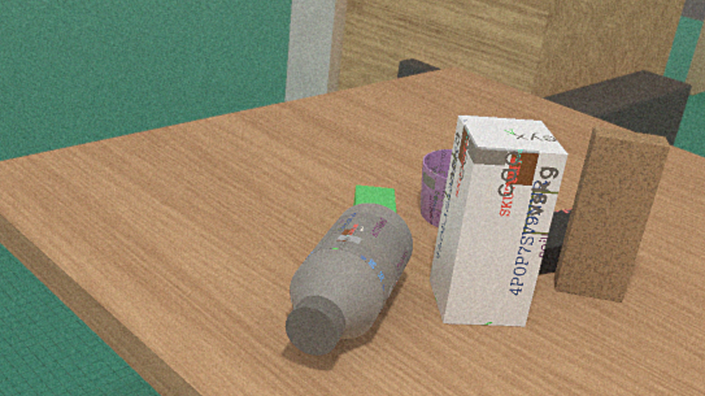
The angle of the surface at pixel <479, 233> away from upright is 0 degrees.
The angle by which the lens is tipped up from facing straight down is 64 degrees.
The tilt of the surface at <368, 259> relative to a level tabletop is 31 degrees.
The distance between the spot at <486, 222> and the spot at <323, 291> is 10.4 centimeters.
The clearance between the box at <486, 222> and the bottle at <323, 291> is 1.6 centimeters.
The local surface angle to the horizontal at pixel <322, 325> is 90 degrees.
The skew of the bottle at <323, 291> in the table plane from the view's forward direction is 15 degrees.
